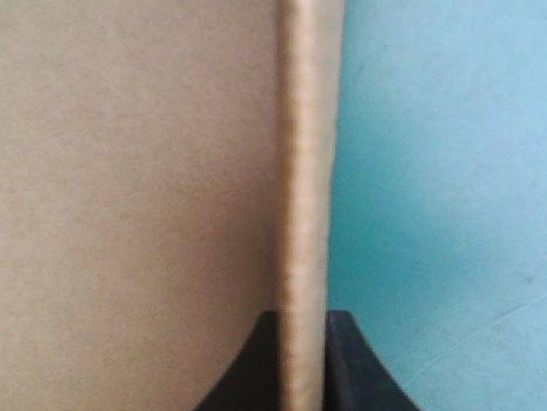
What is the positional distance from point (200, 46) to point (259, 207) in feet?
0.154

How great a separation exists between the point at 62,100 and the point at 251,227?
63 mm

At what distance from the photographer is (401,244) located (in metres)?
0.180

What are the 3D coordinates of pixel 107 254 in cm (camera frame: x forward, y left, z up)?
(17.3, 4.9, -1.4)

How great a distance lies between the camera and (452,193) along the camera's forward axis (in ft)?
0.575

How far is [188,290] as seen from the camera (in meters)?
0.173

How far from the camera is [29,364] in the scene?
183 millimetres

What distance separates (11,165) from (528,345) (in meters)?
0.164

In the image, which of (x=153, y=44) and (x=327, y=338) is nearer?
(x=327, y=338)

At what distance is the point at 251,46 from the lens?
157mm

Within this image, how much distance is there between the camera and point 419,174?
17.6 cm

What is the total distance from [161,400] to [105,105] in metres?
0.090

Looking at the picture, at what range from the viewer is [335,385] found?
9.1cm

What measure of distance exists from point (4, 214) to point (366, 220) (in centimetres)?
10.8

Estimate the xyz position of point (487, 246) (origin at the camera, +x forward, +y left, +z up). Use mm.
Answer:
(176, -66, -13)

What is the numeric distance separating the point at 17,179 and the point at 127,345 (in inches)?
2.29

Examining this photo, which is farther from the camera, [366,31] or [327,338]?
[366,31]

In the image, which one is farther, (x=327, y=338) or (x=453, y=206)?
(x=453, y=206)

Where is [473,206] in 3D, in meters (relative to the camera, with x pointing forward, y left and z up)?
(0.175, -0.061, 0.000)

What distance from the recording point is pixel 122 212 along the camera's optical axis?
170 mm

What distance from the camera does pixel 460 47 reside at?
6.64 inches
